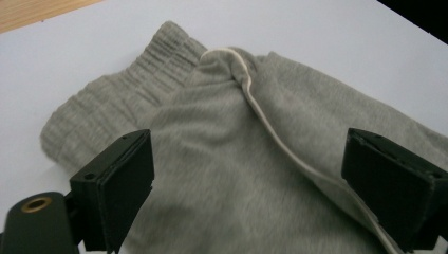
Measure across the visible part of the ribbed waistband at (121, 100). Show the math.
True size: about 16.1 cm
Edges: (50, 157), (197, 41)
Size in the image = sqrt((197 - 50)^2 + (157 - 41)^2) = 187 px
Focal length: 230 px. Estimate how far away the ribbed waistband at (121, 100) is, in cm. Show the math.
Depth = focal length * true size / size in the image = 230 * 16.1 / 187 = 19.8 cm
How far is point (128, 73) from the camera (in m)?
0.207
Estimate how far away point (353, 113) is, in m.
0.214
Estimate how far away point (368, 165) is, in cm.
8.2
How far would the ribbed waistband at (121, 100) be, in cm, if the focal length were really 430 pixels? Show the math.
Depth = focal length * true size / size in the image = 430 * 16.1 / 187 = 37.0 cm
